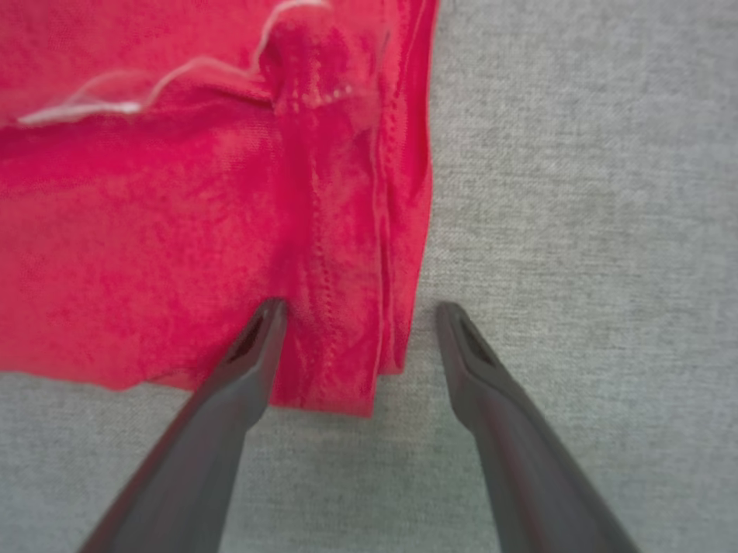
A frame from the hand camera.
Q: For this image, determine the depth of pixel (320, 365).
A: 9.7 cm
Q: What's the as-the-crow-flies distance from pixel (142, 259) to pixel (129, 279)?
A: 0.7 cm
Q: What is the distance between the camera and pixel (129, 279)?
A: 9.4 cm
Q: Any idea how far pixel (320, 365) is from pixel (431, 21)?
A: 8.8 cm
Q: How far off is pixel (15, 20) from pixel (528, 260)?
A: 14.1 cm
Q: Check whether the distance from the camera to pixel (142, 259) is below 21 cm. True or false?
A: true
